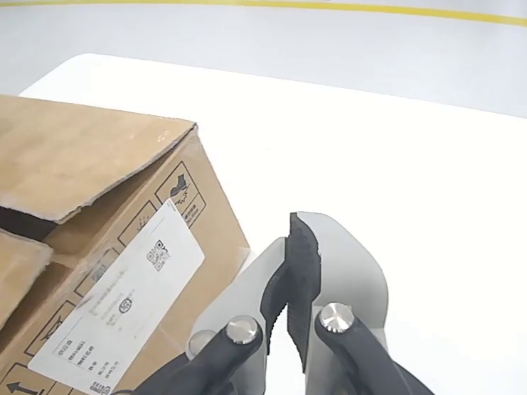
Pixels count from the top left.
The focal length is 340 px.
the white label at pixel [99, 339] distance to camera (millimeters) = 212
